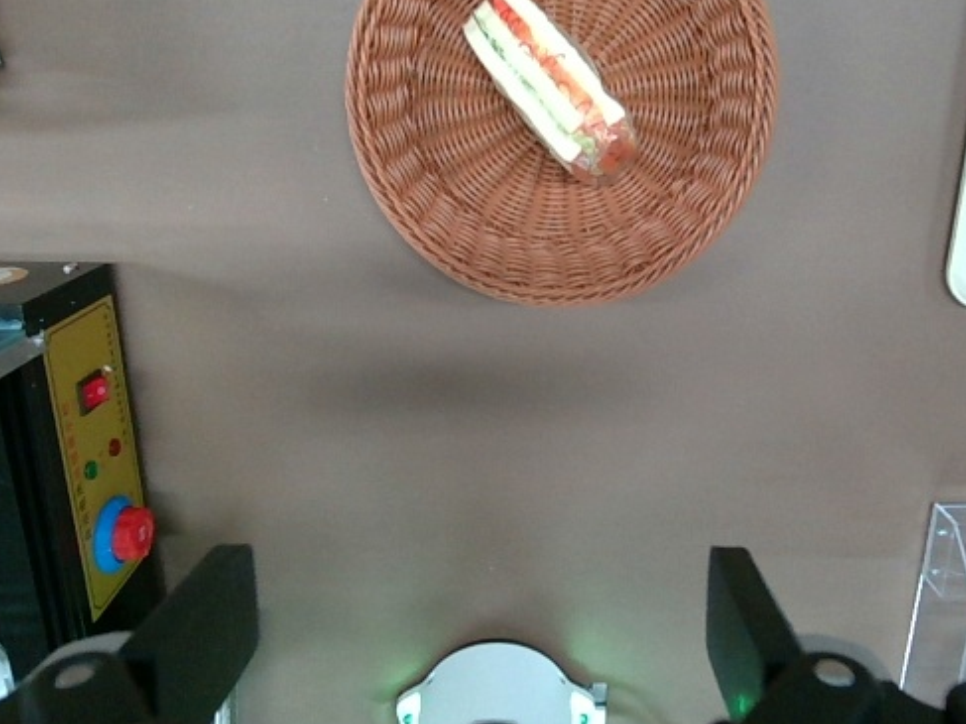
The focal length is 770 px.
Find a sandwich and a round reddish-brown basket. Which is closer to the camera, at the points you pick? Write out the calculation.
Sandwich: at (544, 82), depth: about 47.5 cm
Round reddish-brown basket: at (699, 183), depth: about 56.7 cm
Comparison: 47.5 < 56.7
Closer to the camera: sandwich
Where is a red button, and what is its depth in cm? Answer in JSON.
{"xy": [96, 391], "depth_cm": 57.1}
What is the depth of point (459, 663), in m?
0.697
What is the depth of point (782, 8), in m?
0.563
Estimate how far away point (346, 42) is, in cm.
56.0
